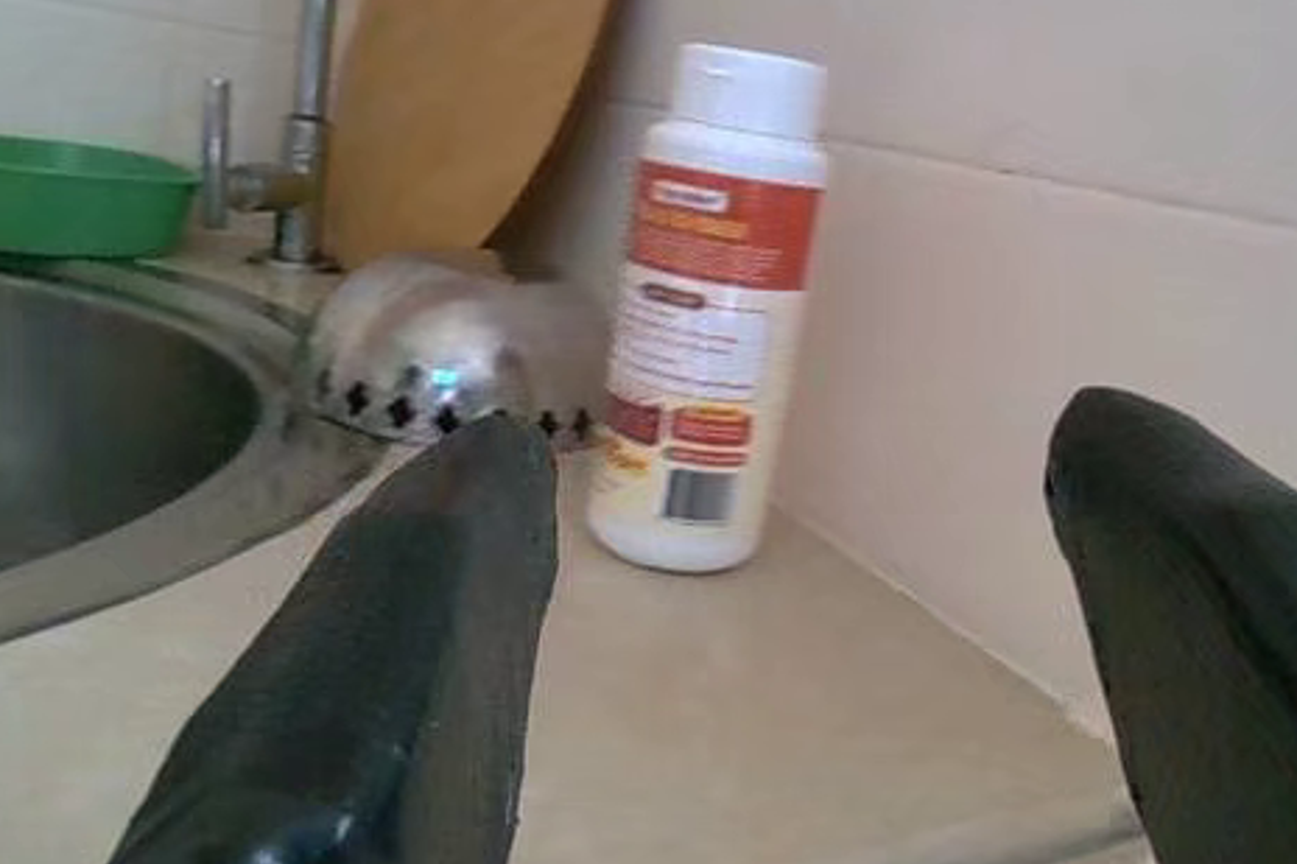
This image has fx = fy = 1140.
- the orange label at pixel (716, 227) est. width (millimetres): 27
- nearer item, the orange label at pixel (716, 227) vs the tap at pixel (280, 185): orange label
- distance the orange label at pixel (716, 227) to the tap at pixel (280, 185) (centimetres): 38
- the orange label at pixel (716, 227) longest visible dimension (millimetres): 46
